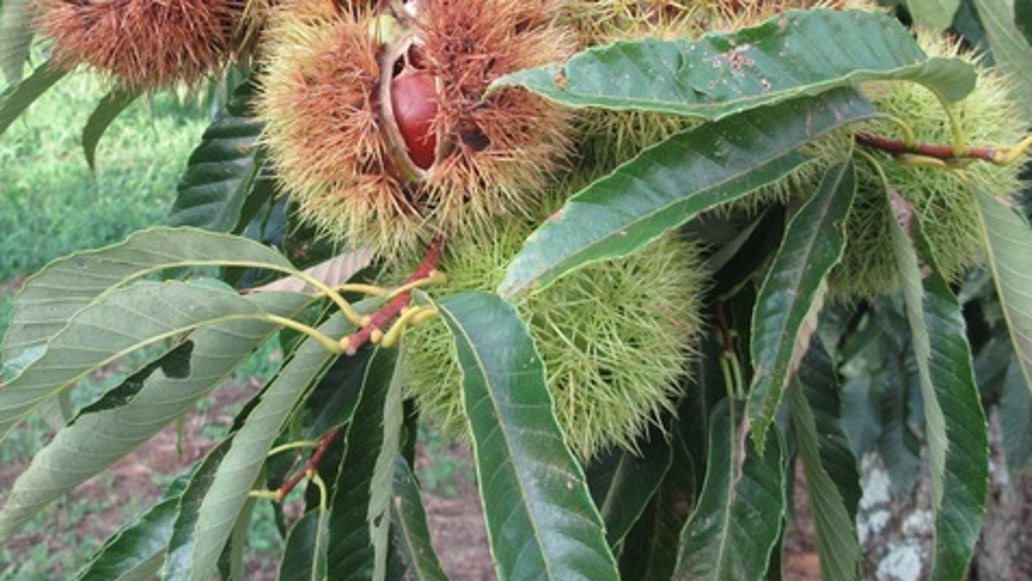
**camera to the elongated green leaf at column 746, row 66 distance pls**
16.2 in

